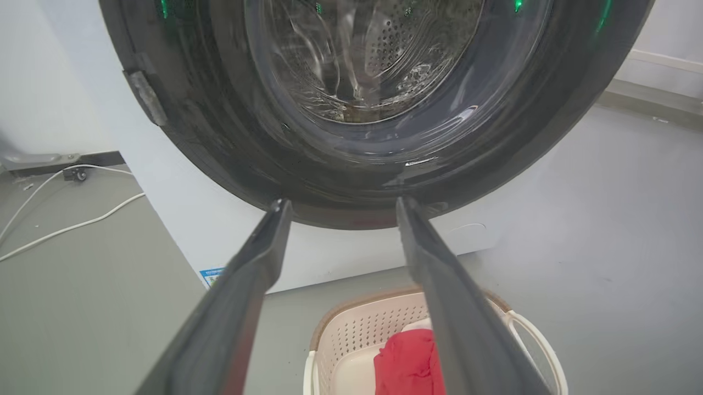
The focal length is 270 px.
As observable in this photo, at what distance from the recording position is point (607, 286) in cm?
60.0

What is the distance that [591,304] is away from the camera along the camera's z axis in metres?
0.569

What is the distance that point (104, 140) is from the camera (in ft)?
2.881

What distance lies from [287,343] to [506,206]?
507mm

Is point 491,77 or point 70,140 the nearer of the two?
point 491,77

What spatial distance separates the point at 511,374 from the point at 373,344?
19.74 inches

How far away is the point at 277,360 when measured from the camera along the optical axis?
1.595 feet

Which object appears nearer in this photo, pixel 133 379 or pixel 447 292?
pixel 447 292

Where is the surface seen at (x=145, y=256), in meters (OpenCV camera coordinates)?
(-0.511, 0.169, 0.656)

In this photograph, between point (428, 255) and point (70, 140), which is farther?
point (70, 140)

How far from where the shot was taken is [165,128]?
0.247 meters

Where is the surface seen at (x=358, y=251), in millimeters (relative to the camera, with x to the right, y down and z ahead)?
(16, 120, 518)

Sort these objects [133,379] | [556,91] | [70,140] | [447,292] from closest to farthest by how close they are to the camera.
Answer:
[447,292]
[556,91]
[133,379]
[70,140]

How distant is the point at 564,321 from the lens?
54.1 centimetres

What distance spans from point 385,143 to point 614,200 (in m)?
0.907

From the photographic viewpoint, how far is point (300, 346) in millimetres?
503

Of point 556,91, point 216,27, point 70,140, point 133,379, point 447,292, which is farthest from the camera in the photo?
point 70,140

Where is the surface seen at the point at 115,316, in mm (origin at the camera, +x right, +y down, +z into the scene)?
(-496, 269, 543)

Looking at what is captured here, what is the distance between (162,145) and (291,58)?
0.556ft

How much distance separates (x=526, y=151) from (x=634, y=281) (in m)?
0.571

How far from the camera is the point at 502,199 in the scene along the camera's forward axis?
1.695ft

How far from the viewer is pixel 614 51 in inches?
11.13

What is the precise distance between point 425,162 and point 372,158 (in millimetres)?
76
